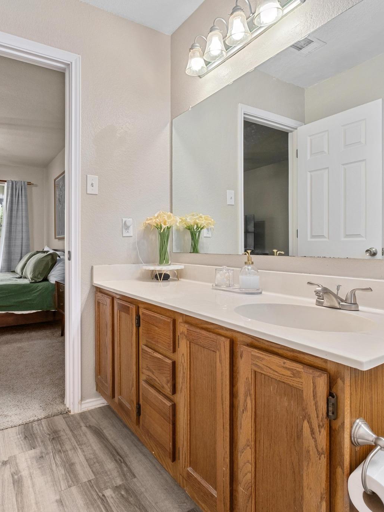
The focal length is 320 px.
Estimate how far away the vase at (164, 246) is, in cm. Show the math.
Edges: (165, 228), (165, 265)
Actual size ≈ 23.5 cm
Apparent size = 265 - 228 = 37 px
Depth = focal length * actual size / apparent size = 320 * 23.5 / 37 = 203.2 cm
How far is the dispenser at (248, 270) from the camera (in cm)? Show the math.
Edges: (249, 250), (250, 291)
Actual size ≈ 18.9 cm
Apparent size = sqrt((250 - 249)^2 + (291 - 250)^2) = 41 px
Depth = focal length * actual size / apparent size = 320 * 18.9 / 41 = 147.5 cm
